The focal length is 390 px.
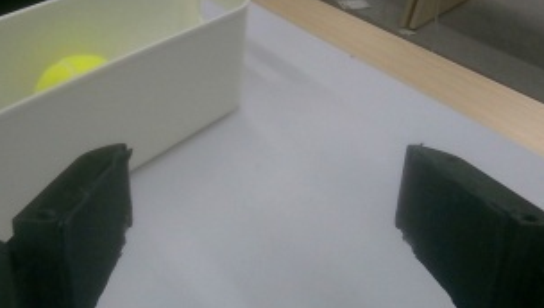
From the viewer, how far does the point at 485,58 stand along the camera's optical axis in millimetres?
1584

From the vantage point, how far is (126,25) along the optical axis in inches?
11.52

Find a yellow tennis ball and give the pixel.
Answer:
[67,72]

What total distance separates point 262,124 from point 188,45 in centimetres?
9.8

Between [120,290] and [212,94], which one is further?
[212,94]

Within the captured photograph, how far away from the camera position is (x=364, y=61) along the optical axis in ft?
1.358

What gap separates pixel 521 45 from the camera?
164.8 centimetres

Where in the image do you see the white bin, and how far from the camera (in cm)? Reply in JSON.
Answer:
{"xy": [147, 61], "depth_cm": 21.8}

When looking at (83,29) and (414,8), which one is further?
(414,8)

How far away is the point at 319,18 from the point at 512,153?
259 mm

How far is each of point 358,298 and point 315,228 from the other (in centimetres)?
4.8

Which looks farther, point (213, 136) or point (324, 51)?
point (324, 51)

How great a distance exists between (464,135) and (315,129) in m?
0.115

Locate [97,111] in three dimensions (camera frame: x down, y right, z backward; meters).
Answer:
(-0.024, -0.100, -0.212)

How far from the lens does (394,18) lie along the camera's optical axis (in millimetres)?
1740

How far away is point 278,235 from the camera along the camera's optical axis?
0.247 m

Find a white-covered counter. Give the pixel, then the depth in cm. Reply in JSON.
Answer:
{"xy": [317, 196], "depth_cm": 26.9}

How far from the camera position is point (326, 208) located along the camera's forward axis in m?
0.263

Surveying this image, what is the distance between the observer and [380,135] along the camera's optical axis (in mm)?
312

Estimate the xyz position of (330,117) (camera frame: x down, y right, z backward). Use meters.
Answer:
(-0.030, 0.046, -0.322)
